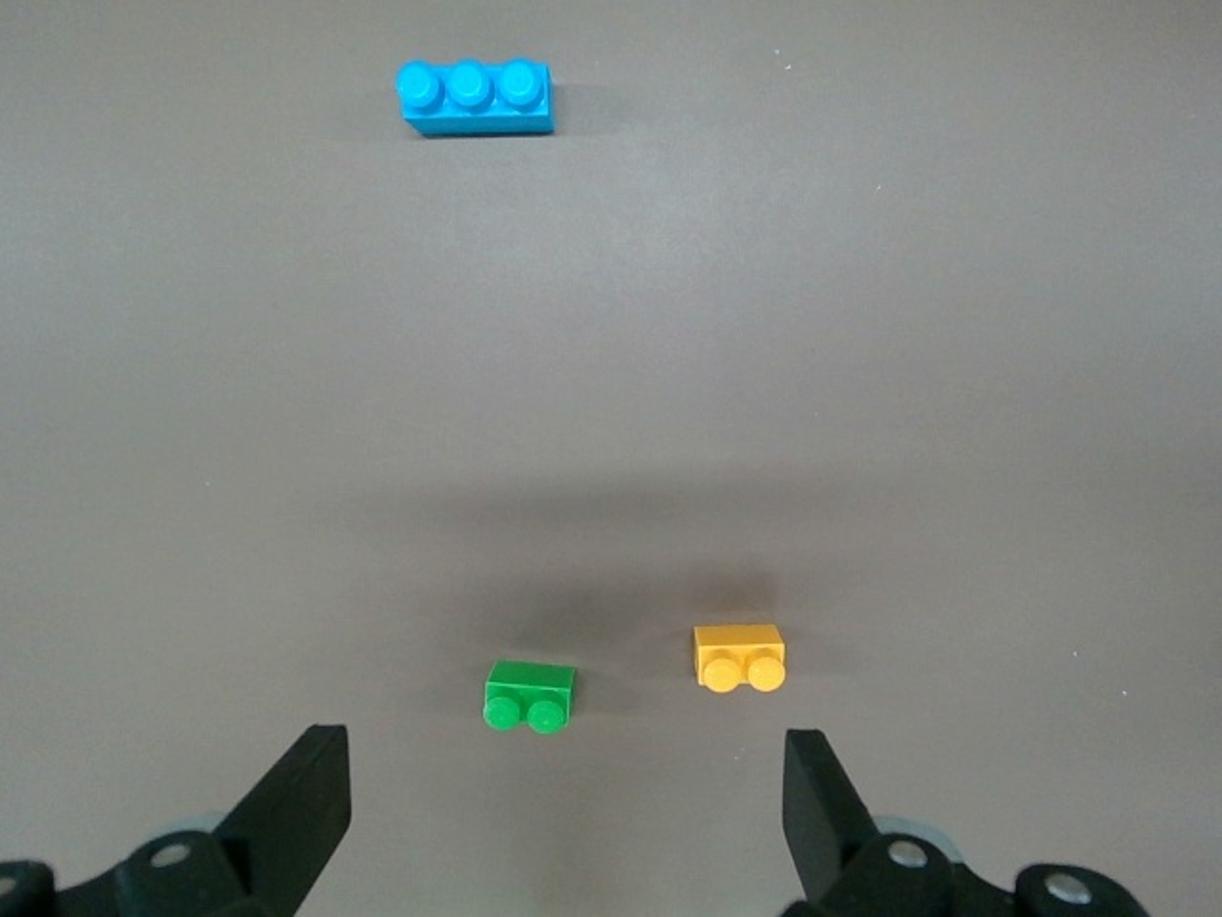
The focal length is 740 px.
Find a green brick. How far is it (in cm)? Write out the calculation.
Location: (524, 692)
Edge pixels: (485, 693), (570, 700)
Apparent span = sqrt((570 - 485)^2 + (700 - 693)^2) = 85 px
Physical span: about 6.2 cm
Distance = focal length * physical span / apparent span = 740 * 6.2 / 85 = 54.0 cm
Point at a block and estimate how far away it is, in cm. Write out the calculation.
Location: (468, 96)
Edge pixels: (402, 99), (551, 95)
Apparent span = sqrt((551 - 402)^2 + (99 - 95)^2) = 149 px
Physical span: about 9.2 cm
Distance = focal length * physical span / apparent span = 740 * 9.2 / 149 = 45.7 cm
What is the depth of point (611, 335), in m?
0.528
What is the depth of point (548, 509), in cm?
55.2
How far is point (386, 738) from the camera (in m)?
0.589
